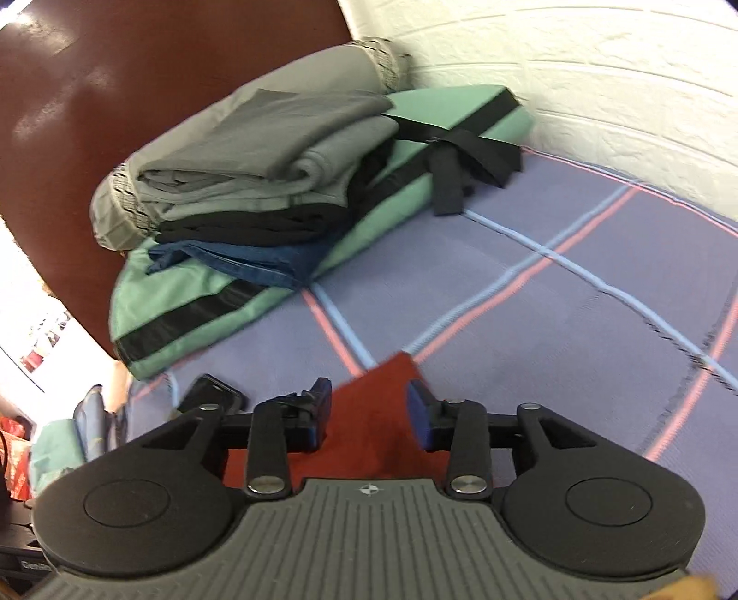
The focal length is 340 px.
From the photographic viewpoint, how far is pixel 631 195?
251 mm

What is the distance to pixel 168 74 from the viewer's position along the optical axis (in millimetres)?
417

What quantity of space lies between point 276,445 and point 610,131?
465mm

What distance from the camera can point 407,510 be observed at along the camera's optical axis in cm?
5.1

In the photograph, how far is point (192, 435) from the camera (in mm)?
72

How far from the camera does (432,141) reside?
0.344 m

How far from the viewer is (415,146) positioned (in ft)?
1.171

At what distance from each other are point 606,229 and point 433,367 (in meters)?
0.186

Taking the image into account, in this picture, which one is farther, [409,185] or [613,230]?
[409,185]

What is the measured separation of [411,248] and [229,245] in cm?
16.5

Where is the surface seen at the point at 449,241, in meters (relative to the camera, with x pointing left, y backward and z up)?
(-0.063, -0.287, 0.055)

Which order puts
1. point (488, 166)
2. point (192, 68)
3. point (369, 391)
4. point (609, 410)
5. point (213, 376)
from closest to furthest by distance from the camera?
point (609, 410) → point (369, 391) → point (213, 376) → point (488, 166) → point (192, 68)

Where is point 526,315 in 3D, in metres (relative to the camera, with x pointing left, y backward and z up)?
(-0.094, -0.200, -0.006)

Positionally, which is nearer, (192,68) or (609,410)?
(609,410)

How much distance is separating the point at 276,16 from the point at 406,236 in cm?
53.8

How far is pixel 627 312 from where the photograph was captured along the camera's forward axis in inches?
6.75

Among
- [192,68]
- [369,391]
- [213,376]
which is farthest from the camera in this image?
[192,68]

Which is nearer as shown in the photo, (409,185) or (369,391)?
(369,391)

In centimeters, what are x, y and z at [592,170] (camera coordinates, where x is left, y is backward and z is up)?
(-24.1, -30.7, 15.1)

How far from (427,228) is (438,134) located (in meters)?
0.126

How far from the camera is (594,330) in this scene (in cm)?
17.3

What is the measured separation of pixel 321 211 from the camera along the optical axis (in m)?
0.292

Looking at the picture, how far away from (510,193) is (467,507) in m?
0.325
